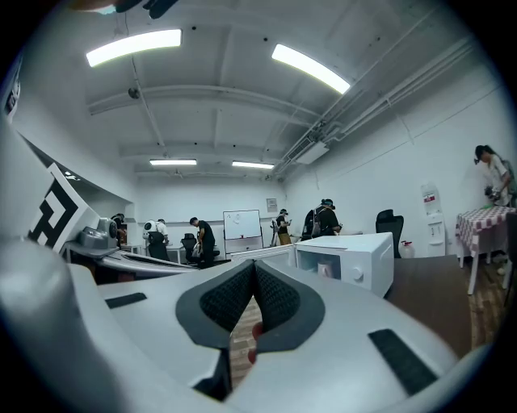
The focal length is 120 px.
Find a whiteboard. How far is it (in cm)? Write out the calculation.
Pixel: (241, 224)
Endpoints: (224, 225), (259, 223)
Size in the image = √((259 − 224)² + (225 − 223)²) = 35 px
Actual size ≈ 115.2 cm
Distance from the camera = focal length × actual size / size in the image = 120 × 115.2 / 35 = 395.0 cm
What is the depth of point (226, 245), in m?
3.883
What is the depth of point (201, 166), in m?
3.774
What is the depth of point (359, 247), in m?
0.335
